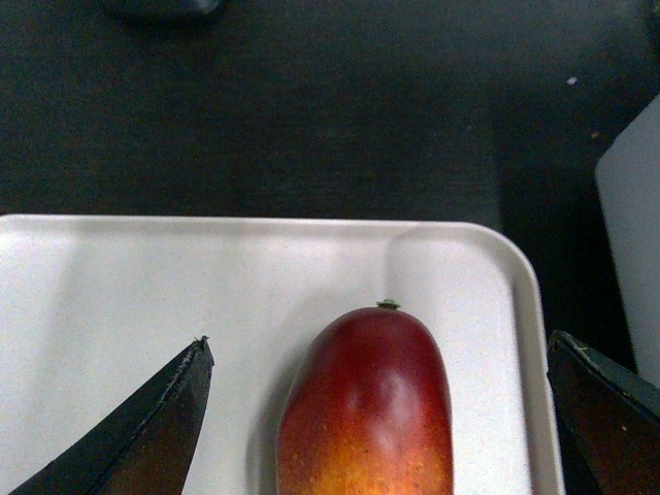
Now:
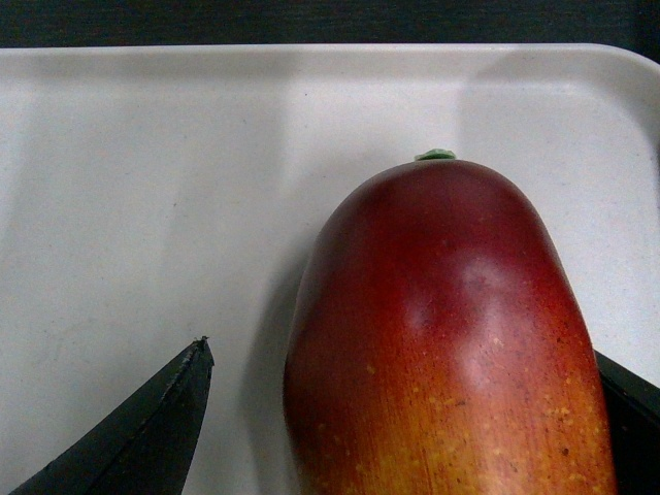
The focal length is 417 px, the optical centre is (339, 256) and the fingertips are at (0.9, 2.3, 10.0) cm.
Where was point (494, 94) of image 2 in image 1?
[408, 250]
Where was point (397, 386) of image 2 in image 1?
[336, 438]
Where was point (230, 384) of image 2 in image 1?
[248, 426]
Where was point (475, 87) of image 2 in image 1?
[396, 245]
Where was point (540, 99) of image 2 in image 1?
[438, 254]
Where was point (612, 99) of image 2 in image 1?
[482, 254]
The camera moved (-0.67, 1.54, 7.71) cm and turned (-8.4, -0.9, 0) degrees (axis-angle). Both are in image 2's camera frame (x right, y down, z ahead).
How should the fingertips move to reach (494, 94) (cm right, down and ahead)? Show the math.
Same point in image 1: (408, 250)
Lens distortion: small
Without the rotation = (408, 250) rotated by (8.4, 0.9, 0) degrees = (416, 188)
Disparity in y = 188 - 94 = 94 px
Pixels from centre = 188 - 256 = -68 px
Depth = (focal length · move down - pixels from centre · move ahead) / disparity = (417 · 1.54 - (-68) · 7.71) / 94 = (642.18 - (-524.28)) / 94 = 1166.46 / 94 = 12.4 cm
Right of the camera = (x - centre x) · depth / focal length = (494 - 339) · 12.4 / 417 = 4.6 cm
Down from the camera = (y - centre y) · depth / focal length = (94 - 256) · 12.4 / 417 = -4.8 cm
Offset = (right, down, depth) - fingertips = (4.6, -4.8, 12.4) - (0.9, 2.3, 10.0) = (3.7, -7.1, 2.4) cm
Between the fingers? no
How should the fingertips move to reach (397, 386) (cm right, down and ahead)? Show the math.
Same point in image 1: (336, 438)
Lens distortion: small
Without the rotation = (336, 438) rotated by (8.4, 0.9, 0) degrees = (343, 369)
Disparity in x = 343 - 397 = -54 px
Pixels from centre = 343 - 339 = 4 px
Depth = (focal length · move right - pixels from centre · move ahead) / disparity = (417 · (-0.67) - 4 · 7.71) / (-54) = (-279.39 - 30.84) / (-54) = -310.23 / (-54) = 5.7 cm
Right of the camera = (x - centre x) · depth / focal length = (397 - 339) · 5.7 / 417 = 0.8 cm
Down from the camera = (y - centre y) · depth / focal length = (386 - 256) · 5.7 / 417 = 1.8 cm
Offset = (right, down, depth) - fingertips = (0.8, 1.8, 5.7) - (0.9, 2.3, 10.0) = (-0.1, -0.5, -4.3) cm
Between the fingers? no
